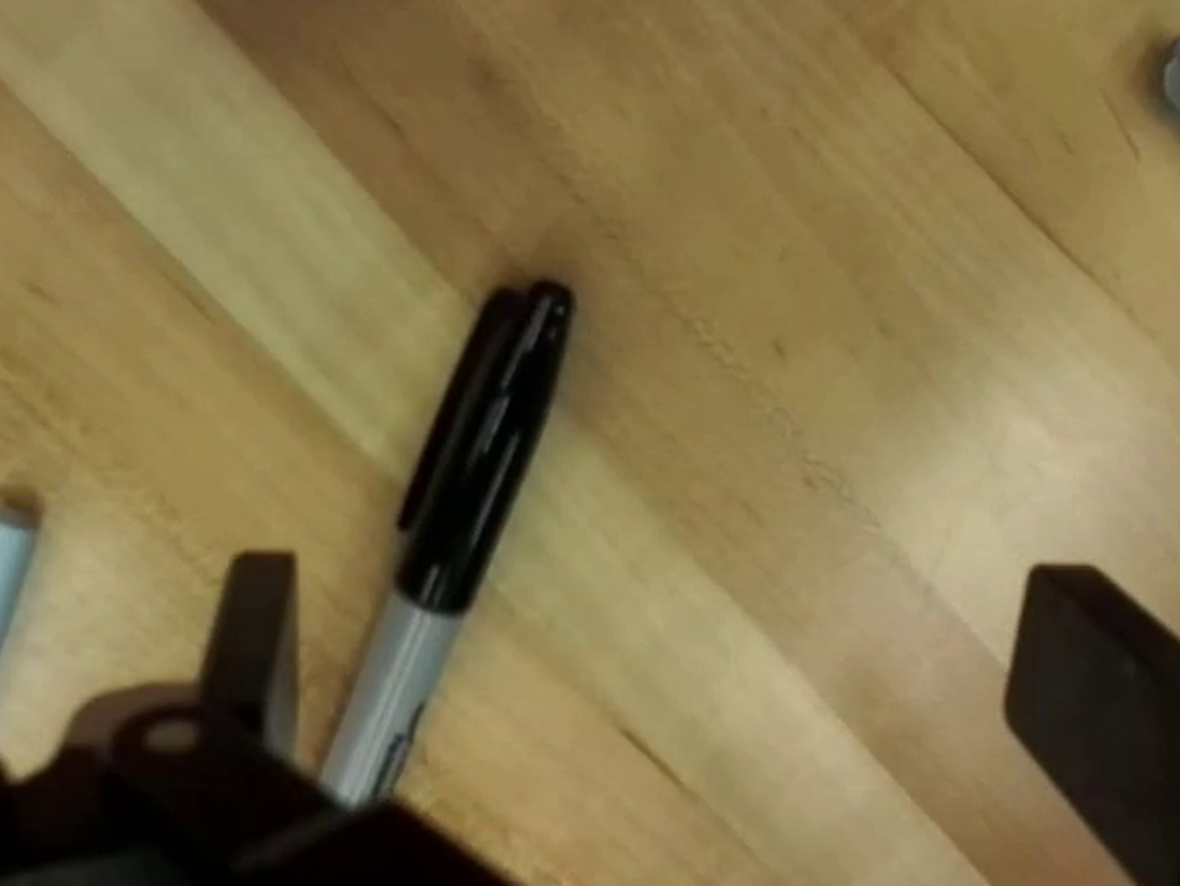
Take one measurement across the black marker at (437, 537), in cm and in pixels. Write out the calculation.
Physical span: about 1.6 cm
Endpoints: (398, 522), (493, 560)
Span in pixels = sqrt((493 - 398)^2 + (560 - 522)^2) = 102 px
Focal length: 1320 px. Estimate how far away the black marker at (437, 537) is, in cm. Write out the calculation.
Depth = focal length * physical span / span in pixels = 1320 * 1.6 / 102 = 20.7 cm
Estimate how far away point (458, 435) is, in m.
0.191
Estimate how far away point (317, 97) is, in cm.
18.4
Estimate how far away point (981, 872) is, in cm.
23.6
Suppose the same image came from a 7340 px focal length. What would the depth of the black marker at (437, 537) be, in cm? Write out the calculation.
Depth = focal length * physical span / span in pixels = 7340 * 1.6 / 102 = 115.1 cm
